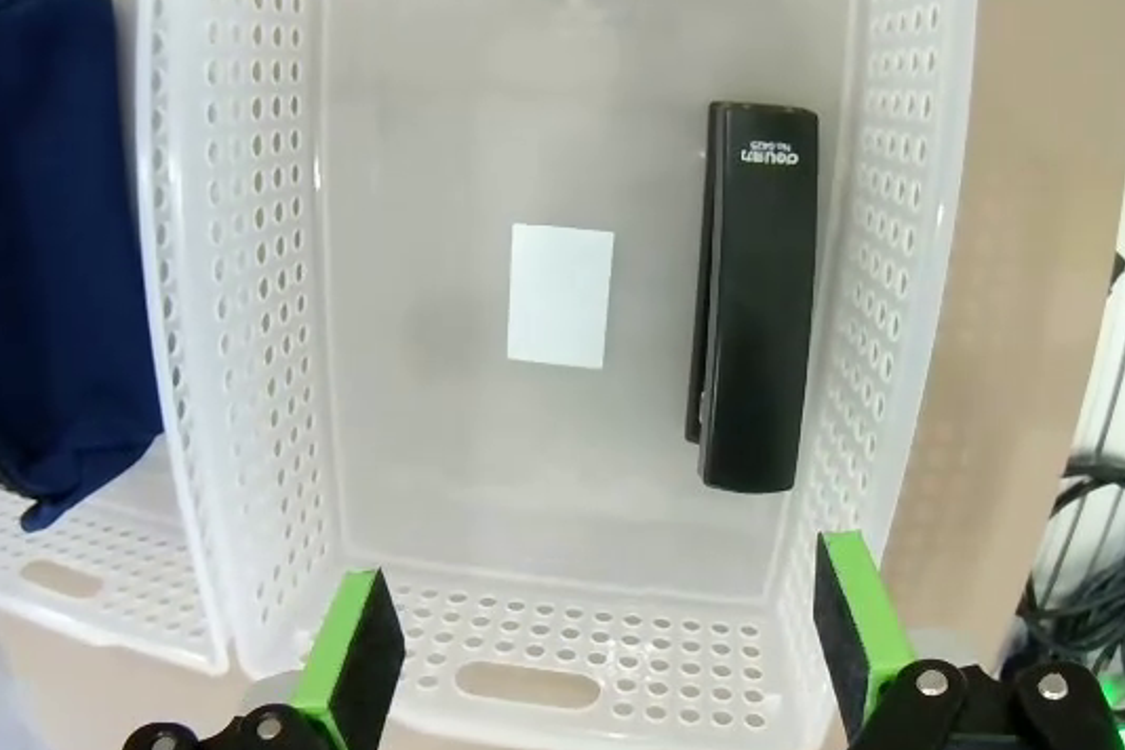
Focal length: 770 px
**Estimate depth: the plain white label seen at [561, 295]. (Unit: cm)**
~27.1 centimeters.

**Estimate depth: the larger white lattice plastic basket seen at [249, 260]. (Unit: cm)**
~23.8 centimeters.

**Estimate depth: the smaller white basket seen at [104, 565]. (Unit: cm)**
~30.6 centimeters.

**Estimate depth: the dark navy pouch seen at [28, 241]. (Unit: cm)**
~23.3 centimeters.

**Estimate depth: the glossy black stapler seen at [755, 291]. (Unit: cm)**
~21.6 centimeters.

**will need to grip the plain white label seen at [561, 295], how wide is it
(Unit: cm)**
~3.4 centimeters.

